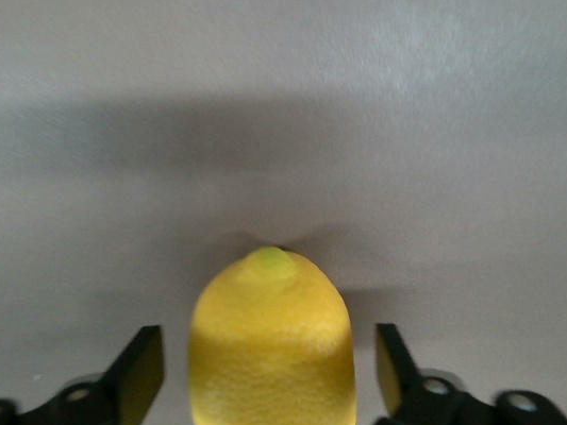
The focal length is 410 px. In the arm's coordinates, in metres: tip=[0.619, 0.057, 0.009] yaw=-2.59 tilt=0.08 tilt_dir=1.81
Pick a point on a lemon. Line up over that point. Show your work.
Lemon: pixel (273, 371)
Where the gripper would land: (269, 336)
Offset right in the image ≈ 0.004 m
Offset up in the image ≈ 0.010 m (measured in the arm's xy plane; from this camera angle, the point appears below the landing spot)
Image right, in the arm's axes = (cos(yaw), sin(yaw)) = (cos(-2.59), sin(-2.59)) = (-0.852, -0.524)
Image up, in the arm's axes = (-sin(yaw), cos(yaw)) = (0.524, -0.852)
Move = offset right × image right + offset up × image up = 0.004 × (-0.852, -0.524) + 0.010 × (0.524, -0.852) = (0.002, -0.011) m
Target = tip + move = (0.619, 0.057) + (0.002, -0.011) = (0.621, 0.046) m
Length of the move = √(0.002² + (-0.011)²) = 0.011 m
Lined up before the move (within 0.02 m)? 0.011 < 0.02, so yes
